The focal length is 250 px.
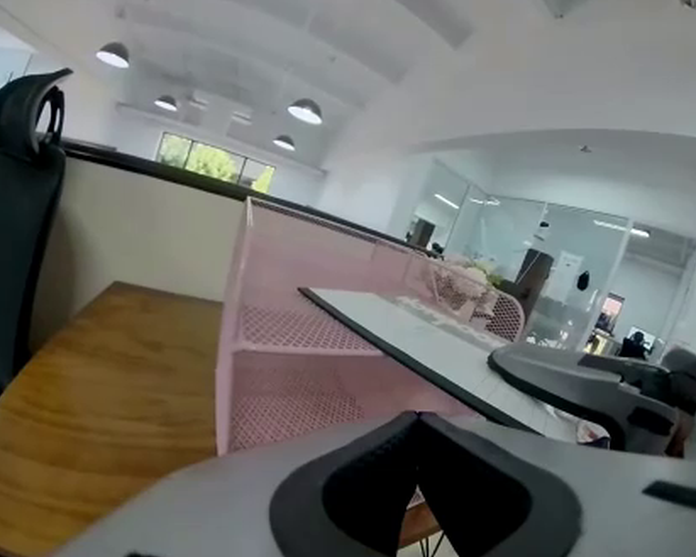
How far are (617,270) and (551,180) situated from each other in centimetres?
159.3

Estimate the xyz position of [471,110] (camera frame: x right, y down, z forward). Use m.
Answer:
(1.129, -1.706, 2.075)

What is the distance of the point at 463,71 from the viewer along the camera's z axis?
89.44 inches

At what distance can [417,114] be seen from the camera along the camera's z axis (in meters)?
2.962

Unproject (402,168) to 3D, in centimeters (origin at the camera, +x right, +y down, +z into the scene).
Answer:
(68.3, -151.1, 328.1)

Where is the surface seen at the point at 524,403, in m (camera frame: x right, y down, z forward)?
(0.086, 0.065, 0.100)

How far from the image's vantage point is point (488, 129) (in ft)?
6.031

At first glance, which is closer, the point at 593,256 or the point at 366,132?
the point at 593,256

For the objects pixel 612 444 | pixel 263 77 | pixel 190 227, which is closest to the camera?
pixel 612 444

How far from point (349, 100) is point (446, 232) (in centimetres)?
313.4

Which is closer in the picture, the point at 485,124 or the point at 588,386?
the point at 588,386

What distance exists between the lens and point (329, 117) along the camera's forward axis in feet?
16.130

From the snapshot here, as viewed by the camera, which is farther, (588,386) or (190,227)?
(190,227)

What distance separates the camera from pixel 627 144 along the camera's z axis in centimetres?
87.4

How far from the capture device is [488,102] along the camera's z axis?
1873 mm

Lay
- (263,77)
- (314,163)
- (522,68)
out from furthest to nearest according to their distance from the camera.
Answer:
(314,163), (263,77), (522,68)

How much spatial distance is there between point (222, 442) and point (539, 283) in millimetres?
1781

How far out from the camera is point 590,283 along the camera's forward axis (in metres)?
2.184

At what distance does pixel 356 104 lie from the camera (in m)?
4.480

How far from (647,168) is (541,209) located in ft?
5.156

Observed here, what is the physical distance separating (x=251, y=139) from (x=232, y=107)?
75.4cm

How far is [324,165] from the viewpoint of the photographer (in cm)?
564.3

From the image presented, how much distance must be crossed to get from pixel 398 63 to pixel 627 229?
390.2 centimetres
